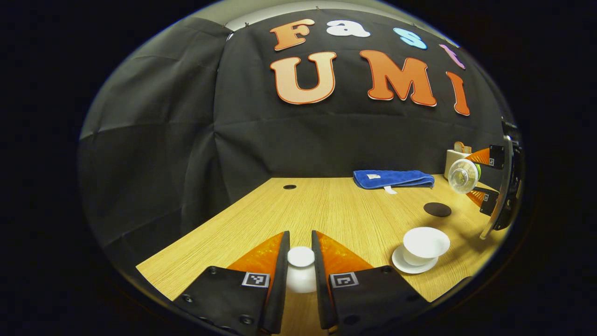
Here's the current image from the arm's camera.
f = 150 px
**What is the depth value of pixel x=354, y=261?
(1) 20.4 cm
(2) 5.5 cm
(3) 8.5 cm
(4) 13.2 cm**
(3)

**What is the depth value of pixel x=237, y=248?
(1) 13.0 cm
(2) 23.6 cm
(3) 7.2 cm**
(2)

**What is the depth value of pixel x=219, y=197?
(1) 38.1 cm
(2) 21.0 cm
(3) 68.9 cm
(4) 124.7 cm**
(3)

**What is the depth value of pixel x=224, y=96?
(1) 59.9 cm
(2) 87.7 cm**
(1)

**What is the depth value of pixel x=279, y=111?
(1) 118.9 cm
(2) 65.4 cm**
(2)

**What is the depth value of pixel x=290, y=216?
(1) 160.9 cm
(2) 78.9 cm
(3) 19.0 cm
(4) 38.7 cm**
(4)

